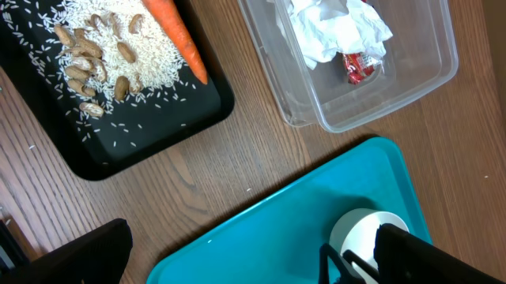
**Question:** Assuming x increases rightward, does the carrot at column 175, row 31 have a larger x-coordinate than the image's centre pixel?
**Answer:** no

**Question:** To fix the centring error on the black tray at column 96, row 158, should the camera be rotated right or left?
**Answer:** left

